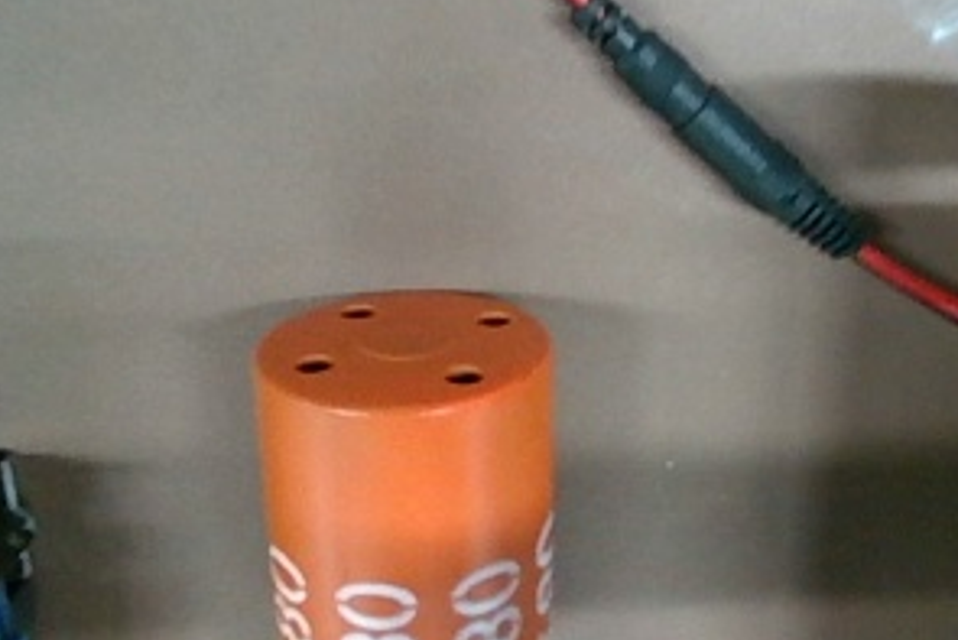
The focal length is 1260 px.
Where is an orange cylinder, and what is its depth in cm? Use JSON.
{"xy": [404, 404], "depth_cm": 17.7}
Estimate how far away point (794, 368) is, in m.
0.23
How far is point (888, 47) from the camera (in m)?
0.20
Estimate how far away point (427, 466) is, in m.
0.18
